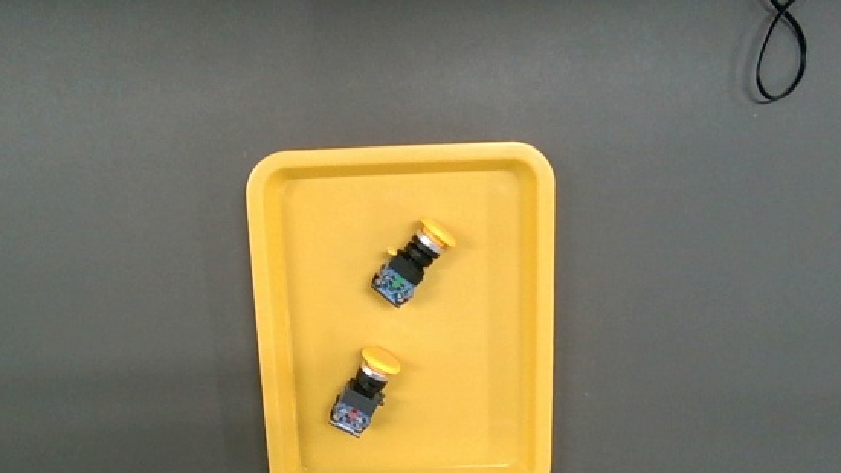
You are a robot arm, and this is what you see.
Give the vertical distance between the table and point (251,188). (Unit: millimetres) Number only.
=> 28
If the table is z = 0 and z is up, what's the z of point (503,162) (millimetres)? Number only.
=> 17
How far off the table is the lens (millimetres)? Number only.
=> 546
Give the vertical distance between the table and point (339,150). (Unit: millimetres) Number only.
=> 22
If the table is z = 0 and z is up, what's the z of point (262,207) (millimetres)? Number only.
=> 29
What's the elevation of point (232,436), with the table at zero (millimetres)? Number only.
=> 0
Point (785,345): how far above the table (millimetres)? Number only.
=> 0
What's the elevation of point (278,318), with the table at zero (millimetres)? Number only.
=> 17
